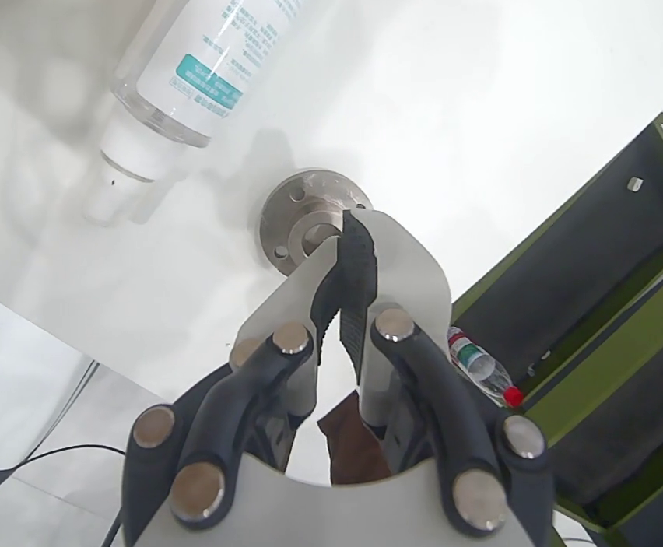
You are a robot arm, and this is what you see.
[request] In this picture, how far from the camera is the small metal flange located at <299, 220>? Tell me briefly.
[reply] In camera coordinates, the small metal flange located at <299, 220> has a depth of 17.4 centimetres.
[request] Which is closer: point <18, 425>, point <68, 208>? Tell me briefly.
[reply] Of the two, point <18, 425> and point <68, 208>, the one nearest the camera is point <68, 208>.
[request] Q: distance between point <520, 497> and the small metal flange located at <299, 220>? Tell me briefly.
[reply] The distance of point <520, 497> from the small metal flange located at <299, 220> is about 13.7 centimetres.
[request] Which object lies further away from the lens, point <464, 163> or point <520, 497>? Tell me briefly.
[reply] Depth comparison of point <464, 163> and point <520, 497>: the farther is point <464, 163>.
